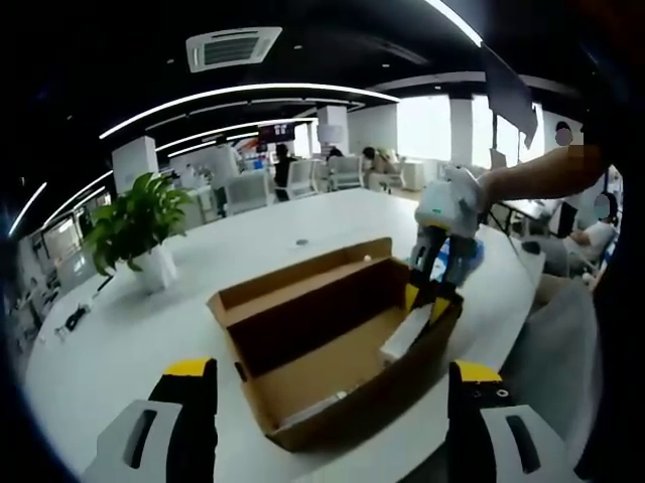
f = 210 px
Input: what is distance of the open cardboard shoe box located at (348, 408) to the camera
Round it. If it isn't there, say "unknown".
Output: 7 inches
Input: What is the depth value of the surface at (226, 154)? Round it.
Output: 86 inches
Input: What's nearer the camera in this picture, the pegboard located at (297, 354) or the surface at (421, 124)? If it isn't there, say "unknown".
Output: unknown
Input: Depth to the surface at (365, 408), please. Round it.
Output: 8 inches
